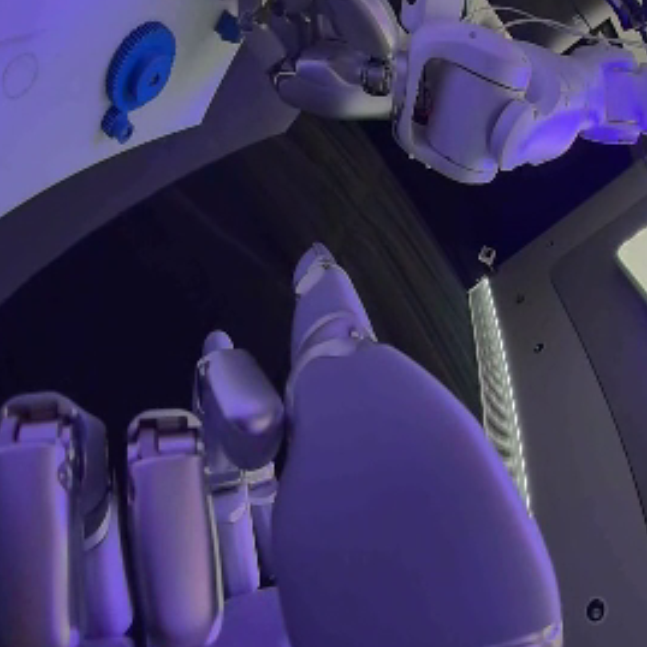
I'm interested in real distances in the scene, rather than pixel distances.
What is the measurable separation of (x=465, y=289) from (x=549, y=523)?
1.990 m

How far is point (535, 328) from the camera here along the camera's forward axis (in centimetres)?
215.7

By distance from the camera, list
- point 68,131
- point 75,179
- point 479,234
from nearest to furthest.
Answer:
point 68,131, point 75,179, point 479,234

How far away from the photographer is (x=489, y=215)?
2745 mm

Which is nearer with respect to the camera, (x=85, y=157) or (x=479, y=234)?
(x=85, y=157)

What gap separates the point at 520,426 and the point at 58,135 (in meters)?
2.234

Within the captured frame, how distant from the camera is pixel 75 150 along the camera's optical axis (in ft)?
0.670

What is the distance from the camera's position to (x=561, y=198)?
252.0 cm

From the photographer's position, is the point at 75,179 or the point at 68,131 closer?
the point at 68,131

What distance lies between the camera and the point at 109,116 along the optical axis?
211 mm

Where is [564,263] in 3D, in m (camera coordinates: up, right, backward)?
(0.470, 1.965, -2.276)

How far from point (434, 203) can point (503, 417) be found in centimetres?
161.4

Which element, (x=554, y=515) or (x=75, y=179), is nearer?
(x=75, y=179)

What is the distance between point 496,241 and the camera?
2808mm

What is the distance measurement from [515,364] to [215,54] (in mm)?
2393

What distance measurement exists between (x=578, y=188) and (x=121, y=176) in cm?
344.2

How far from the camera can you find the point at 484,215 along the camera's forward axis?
2753 mm

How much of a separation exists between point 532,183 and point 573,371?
1.547 metres

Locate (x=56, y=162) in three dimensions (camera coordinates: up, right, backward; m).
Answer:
(0.108, -0.199, -0.191)

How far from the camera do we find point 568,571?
3.557 feet

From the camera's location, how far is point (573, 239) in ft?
7.623

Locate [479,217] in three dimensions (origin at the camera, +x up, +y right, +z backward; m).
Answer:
(0.809, 1.414, -2.767)

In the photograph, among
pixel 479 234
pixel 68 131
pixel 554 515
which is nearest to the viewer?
pixel 68 131
